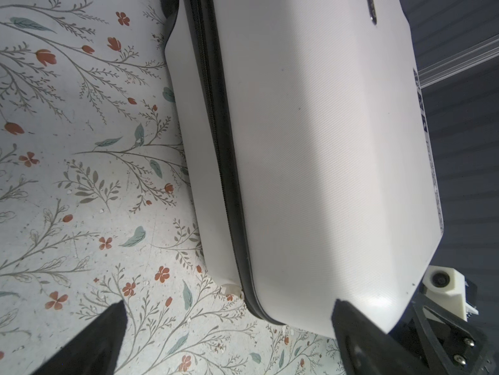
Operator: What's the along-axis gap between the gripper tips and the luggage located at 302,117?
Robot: Roughly 3.0 inches.
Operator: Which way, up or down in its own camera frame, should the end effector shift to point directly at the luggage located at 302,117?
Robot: Needs to go up.
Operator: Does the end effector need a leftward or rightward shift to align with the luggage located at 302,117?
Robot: Going by the photo, right.
